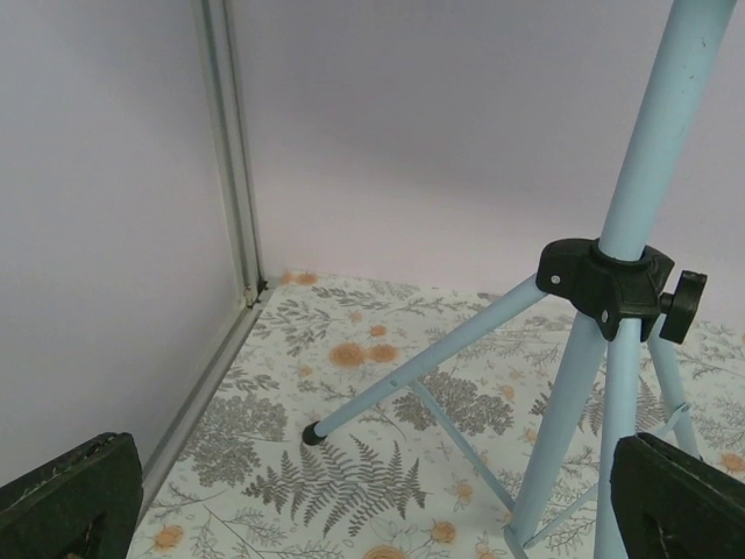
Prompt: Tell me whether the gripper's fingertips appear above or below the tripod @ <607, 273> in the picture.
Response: Below.

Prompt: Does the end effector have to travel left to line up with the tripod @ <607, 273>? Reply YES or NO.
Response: NO.

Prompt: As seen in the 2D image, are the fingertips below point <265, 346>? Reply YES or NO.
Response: YES.

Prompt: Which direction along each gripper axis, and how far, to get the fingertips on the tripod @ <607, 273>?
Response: Right: 10.3 centimetres, down: 2.1 centimetres, forward: 13.4 centimetres.

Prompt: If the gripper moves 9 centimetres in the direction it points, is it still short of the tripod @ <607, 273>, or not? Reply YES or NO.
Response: YES.

